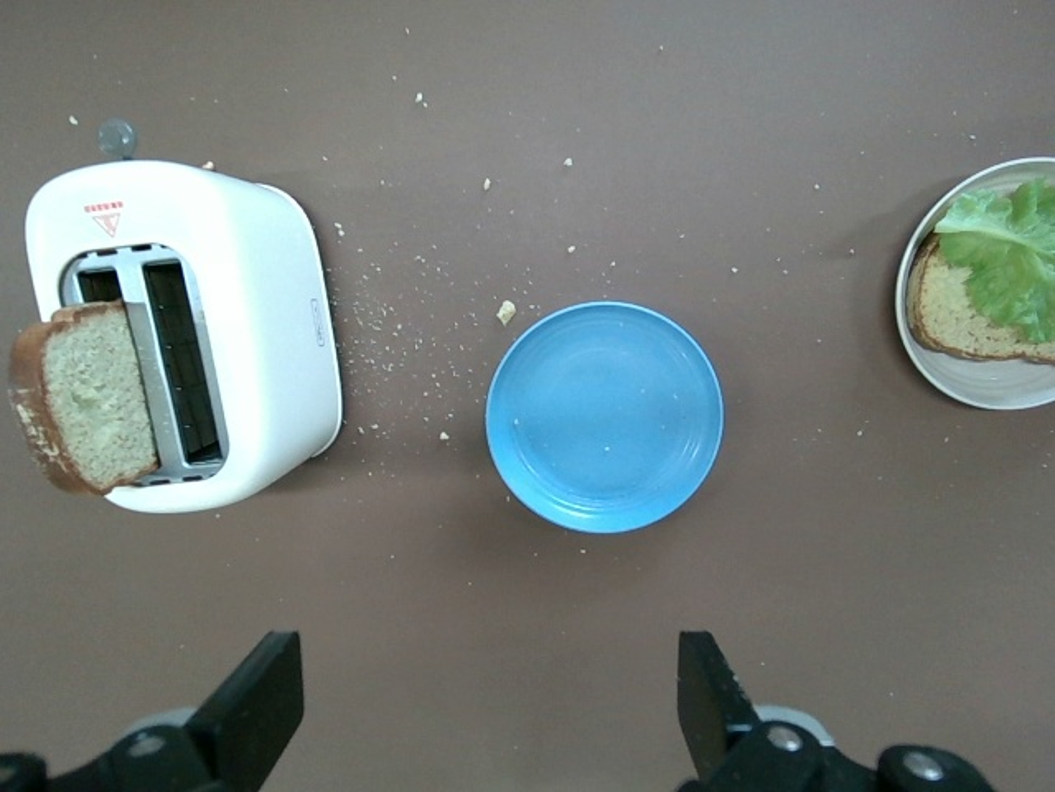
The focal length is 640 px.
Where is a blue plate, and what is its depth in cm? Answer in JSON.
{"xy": [605, 413], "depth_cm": 55.3}
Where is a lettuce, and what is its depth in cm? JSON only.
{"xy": [998, 235], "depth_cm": 48.1}
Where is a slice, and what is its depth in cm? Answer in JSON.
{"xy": [78, 400], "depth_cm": 35.0}
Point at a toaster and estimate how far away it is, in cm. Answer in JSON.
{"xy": [210, 259], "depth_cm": 38.3}
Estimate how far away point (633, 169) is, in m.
0.520
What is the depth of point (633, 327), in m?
0.531
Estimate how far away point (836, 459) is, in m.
0.559
